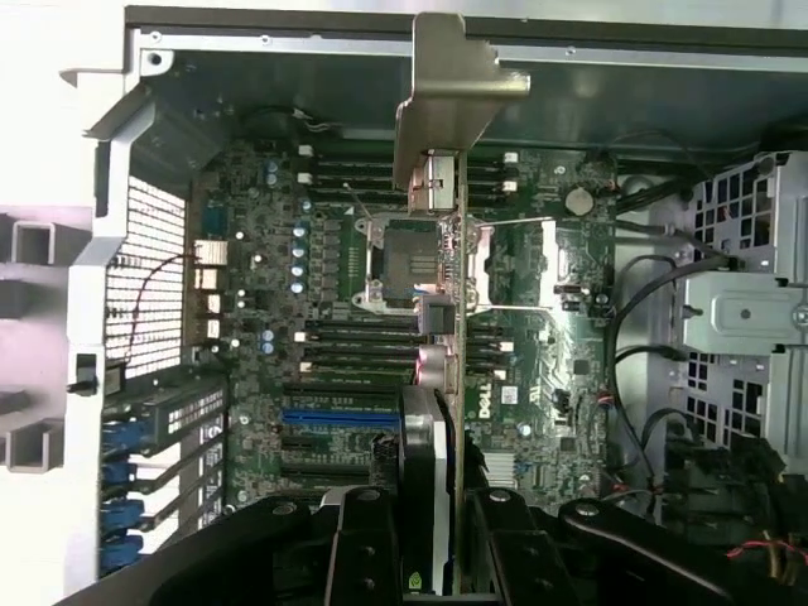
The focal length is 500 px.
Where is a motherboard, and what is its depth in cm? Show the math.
Location: (332, 265)
Edge pixels: (213, 321), (603, 327)
Size in pixels = sqrt((603 - 213)^2 + (327 - 321)^2) = 390 px
True size: about 28.7 cm
Depth = focal length * true size / size in pixels = 500 * 28.7 / 390 = 36.8 cm
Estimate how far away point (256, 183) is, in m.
0.371
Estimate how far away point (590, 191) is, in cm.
36.7
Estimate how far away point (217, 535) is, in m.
0.089
